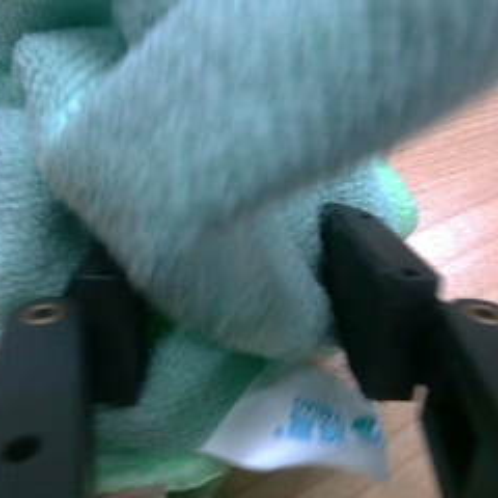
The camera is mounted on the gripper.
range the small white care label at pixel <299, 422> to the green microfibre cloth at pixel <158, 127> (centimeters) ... 5.8
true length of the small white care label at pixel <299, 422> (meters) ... 0.030
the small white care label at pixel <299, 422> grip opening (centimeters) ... 1.8
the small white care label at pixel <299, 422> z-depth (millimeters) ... 81
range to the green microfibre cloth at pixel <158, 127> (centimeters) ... 5.4
